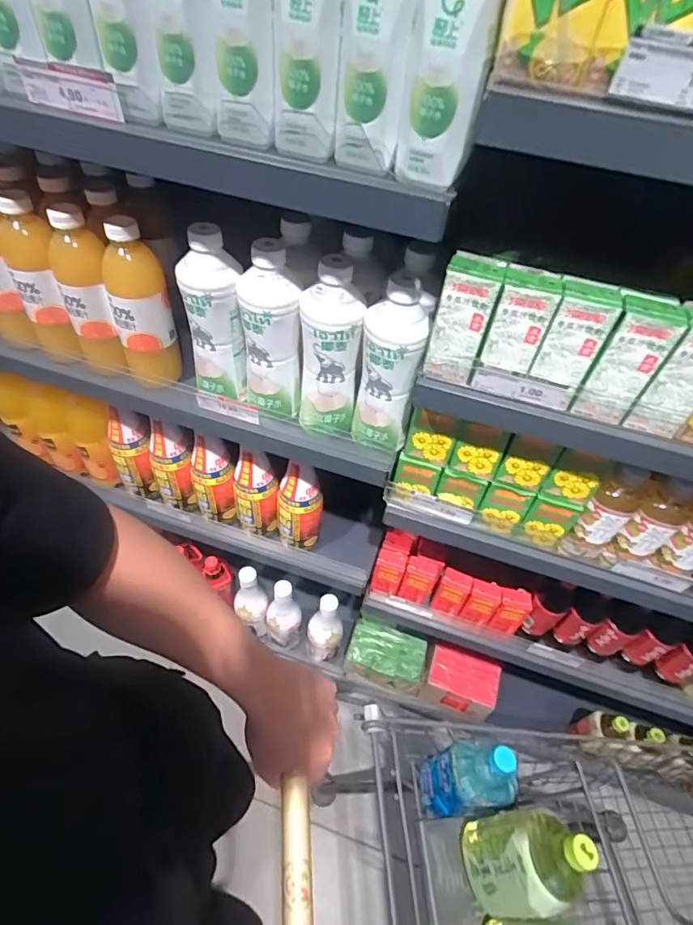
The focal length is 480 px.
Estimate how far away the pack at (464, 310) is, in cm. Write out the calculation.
Opposite edges: (479, 256), (447, 381)
Real size: about 14.4 cm
Apparent size = sqrt((479 - 447)^2 + (381 - 256)^2) = 129 px
Depth = focal length * real size / apparent size = 480 * 14.4 / 129 = 53.6 cm
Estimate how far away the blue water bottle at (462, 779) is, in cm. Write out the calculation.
Opposite edges: (418, 779), (518, 779)
Real size: about 13.8 cm
Apparent size = 518 - 418 = 100 px
Depth = focal length * real size / apparent size = 480 * 13.8 / 100 = 66.2 cm
